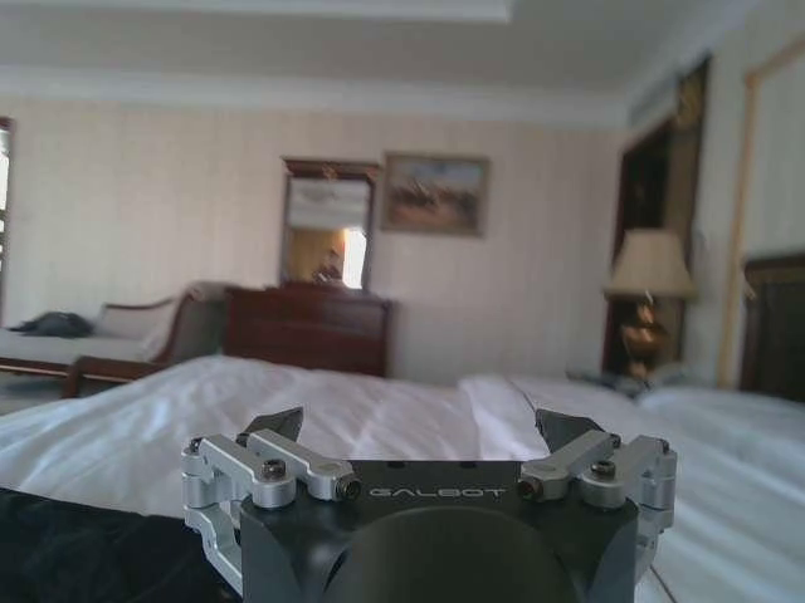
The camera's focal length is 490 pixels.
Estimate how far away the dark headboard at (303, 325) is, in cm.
337.5
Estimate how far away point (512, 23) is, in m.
2.740
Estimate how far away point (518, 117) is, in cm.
365.5
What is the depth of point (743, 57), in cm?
215.1
